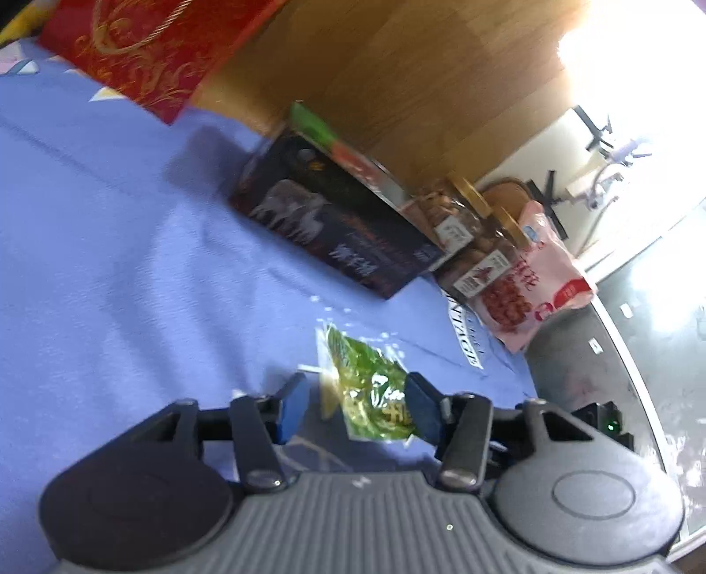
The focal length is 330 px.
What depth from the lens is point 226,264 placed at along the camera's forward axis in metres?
0.200

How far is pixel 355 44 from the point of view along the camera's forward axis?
1.017 ft

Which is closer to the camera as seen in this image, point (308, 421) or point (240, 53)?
point (308, 421)

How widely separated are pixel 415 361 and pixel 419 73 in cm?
36.0

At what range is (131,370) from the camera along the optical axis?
0.119m

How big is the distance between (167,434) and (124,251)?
0.396ft

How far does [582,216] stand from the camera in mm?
591

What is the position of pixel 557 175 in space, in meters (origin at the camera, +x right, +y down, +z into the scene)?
(0.372, -0.241, 0.505)

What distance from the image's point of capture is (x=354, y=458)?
190mm

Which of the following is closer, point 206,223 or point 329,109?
point 206,223

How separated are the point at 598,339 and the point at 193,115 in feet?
2.824

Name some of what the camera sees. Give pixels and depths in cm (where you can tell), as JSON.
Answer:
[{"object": "dark snack box", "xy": [336, 234], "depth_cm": 28.2}, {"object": "red gift bag", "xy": [146, 53]}, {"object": "wooden panel", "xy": [397, 75], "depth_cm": 34.9}, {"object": "pink snack bag", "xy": [534, 287], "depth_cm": 54.2}]

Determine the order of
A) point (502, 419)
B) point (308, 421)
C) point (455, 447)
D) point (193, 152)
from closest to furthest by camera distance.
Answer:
point (455, 447)
point (502, 419)
point (308, 421)
point (193, 152)

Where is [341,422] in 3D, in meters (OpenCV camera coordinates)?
(-0.013, 0.077, 0.202)

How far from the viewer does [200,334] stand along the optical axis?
15.9 centimetres

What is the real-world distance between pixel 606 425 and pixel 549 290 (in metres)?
0.391

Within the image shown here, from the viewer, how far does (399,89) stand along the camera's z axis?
0.366m

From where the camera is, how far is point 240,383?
16.2 centimetres
